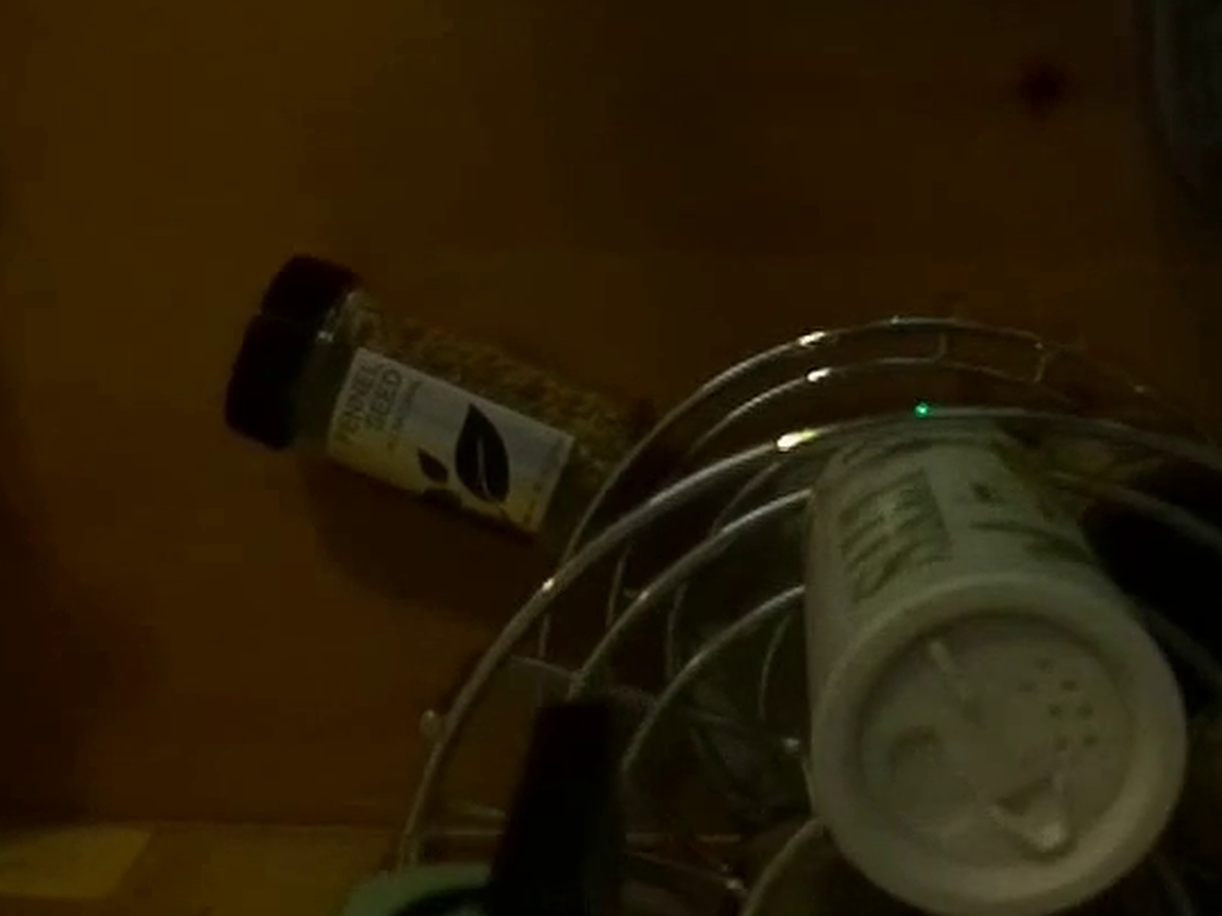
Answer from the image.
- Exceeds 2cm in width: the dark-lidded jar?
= yes
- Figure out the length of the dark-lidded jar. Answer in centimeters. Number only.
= 8.5
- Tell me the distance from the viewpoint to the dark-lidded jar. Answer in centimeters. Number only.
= 37.0
